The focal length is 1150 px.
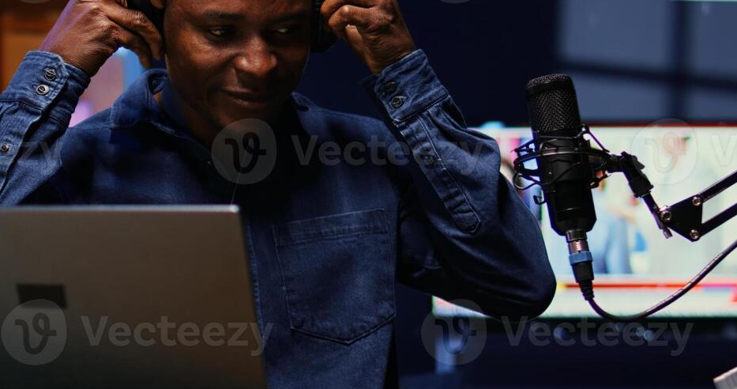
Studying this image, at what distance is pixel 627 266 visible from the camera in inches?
158

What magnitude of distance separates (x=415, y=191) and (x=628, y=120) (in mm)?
2831

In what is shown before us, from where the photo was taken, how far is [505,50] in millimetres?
4522

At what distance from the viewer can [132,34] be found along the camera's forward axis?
1.47m

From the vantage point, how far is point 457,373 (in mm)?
3695

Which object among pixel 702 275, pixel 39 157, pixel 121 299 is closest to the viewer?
pixel 121 299

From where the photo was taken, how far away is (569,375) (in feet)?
9.40

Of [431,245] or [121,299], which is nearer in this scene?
[121,299]

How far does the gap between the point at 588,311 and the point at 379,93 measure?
105 inches

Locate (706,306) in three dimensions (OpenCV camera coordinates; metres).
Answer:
(1.16, 0.38, 4.13)

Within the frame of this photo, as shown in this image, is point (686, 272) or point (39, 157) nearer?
point (39, 157)

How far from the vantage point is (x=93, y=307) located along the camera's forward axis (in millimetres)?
863

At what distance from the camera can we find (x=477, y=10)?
450 cm

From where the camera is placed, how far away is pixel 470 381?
2.72 meters

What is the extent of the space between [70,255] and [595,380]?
219 centimetres

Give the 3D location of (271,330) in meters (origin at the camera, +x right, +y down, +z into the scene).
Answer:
(-0.13, 0.18, 1.55)

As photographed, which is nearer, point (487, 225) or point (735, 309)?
point (487, 225)

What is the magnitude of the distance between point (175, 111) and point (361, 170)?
0.92ft

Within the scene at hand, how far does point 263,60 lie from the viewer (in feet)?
4.77

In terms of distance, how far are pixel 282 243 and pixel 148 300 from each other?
2.41ft

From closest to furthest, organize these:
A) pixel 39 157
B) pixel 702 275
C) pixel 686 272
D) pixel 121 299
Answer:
pixel 121 299, pixel 702 275, pixel 39 157, pixel 686 272

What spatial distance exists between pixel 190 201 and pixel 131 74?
3081mm

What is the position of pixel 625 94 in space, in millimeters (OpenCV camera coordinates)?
(986, -388, 4587)
